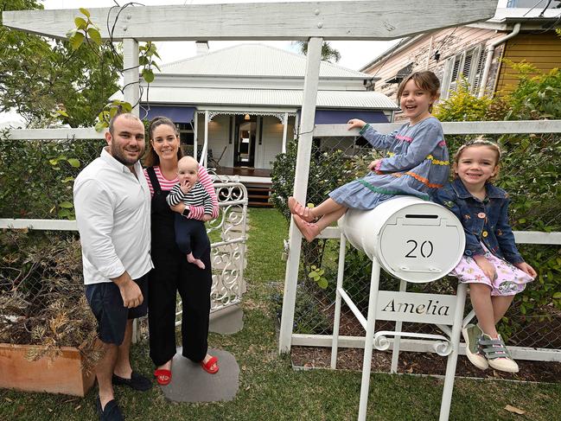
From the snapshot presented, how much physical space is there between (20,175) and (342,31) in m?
2.53

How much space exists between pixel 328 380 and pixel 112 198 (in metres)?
1.95

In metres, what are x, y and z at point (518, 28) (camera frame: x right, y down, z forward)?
(5.71, -4.38, 7.19)

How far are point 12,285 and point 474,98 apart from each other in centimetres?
468

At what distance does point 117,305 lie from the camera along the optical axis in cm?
166

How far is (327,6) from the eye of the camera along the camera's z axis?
1.93m

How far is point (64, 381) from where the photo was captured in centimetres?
194

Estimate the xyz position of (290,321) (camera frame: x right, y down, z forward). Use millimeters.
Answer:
(85, 911, 2469)

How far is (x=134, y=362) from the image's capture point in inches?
91.1

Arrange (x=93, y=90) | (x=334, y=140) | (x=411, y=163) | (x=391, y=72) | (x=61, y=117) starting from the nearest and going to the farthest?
(x=411, y=163) → (x=61, y=117) → (x=334, y=140) → (x=93, y=90) → (x=391, y=72)

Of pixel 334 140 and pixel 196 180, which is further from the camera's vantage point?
pixel 334 140

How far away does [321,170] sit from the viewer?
8.26ft

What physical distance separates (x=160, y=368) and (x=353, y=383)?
1418 millimetres

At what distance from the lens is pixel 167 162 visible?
1.89m

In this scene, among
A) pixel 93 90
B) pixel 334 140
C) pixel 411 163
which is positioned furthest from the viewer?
pixel 93 90

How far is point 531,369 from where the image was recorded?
2.52 meters

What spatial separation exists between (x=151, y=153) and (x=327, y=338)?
1990mm

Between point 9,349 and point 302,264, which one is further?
point 302,264

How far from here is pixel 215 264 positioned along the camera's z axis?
3019 millimetres

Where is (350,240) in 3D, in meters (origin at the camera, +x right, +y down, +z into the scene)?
(0.47, 0.20, 2.01)

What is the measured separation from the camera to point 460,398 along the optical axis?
217 centimetres

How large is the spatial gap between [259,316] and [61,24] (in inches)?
114
